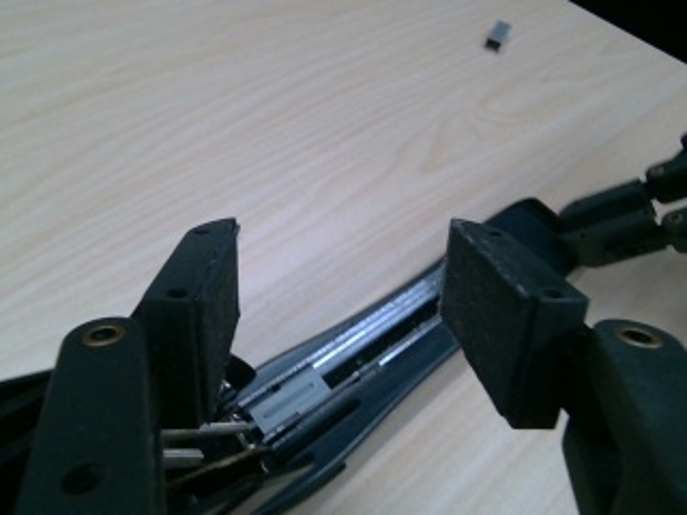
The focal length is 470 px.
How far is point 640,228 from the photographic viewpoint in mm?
230

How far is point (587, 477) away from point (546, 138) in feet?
1.007

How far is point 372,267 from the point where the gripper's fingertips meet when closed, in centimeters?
13.4

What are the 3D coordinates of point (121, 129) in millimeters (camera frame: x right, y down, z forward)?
(-136, -78, 273)

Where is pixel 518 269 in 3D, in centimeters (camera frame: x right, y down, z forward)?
(3.2, 0.2, 8.8)

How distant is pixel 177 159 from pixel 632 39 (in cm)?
42.0

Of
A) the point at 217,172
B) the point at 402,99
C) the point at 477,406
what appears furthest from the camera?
the point at 402,99

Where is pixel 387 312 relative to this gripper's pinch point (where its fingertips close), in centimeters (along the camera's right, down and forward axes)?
(1.5, 1.6, 7.7)

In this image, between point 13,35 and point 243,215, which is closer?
point 243,215

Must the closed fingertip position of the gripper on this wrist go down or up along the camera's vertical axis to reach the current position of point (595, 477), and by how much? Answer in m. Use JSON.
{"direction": "down", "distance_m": 0.025}

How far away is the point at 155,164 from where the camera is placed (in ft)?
0.860

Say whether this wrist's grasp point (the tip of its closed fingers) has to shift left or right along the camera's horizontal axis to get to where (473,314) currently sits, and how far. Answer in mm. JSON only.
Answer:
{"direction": "right", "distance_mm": 24}

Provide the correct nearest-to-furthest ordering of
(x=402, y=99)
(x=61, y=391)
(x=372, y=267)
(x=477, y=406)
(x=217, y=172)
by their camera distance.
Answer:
1. (x=61, y=391)
2. (x=477, y=406)
3. (x=372, y=267)
4. (x=217, y=172)
5. (x=402, y=99)

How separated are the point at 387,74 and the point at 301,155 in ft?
0.377

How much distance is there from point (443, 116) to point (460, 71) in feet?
0.205

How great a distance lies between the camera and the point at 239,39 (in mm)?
347

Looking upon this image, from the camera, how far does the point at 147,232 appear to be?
235 millimetres

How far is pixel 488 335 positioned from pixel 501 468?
134 millimetres

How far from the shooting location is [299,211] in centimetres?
26.0

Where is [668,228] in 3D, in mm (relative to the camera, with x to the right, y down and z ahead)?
(146, -13, 220)

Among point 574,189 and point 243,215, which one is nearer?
point 243,215

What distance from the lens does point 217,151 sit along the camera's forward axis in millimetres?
276

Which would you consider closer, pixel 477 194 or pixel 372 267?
pixel 372 267

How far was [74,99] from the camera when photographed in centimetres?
28.2

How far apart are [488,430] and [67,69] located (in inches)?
13.06

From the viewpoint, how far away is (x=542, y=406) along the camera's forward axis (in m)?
0.085

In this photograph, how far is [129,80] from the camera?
30.1 centimetres
